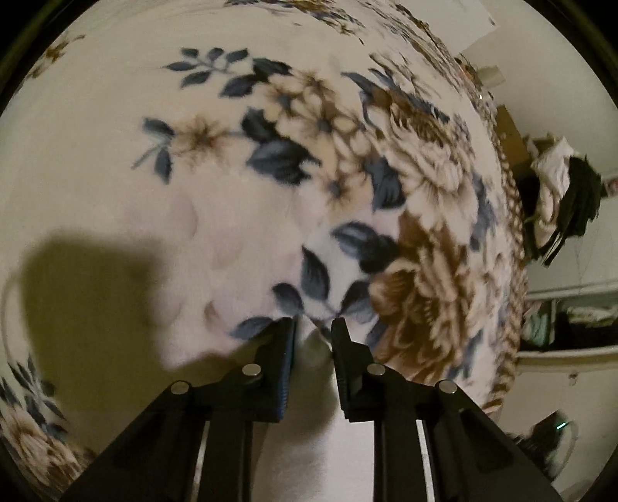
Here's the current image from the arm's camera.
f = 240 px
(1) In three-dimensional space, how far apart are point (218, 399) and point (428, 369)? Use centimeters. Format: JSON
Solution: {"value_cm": 17.0}
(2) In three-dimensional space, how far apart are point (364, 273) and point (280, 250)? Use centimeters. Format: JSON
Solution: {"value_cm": 5.4}
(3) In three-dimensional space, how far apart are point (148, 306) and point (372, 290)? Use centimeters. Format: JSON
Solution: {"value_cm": 12.4}
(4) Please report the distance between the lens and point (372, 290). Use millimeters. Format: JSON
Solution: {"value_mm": 143}
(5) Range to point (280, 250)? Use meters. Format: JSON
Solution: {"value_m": 0.117}
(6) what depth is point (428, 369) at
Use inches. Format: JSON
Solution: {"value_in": 6.6}
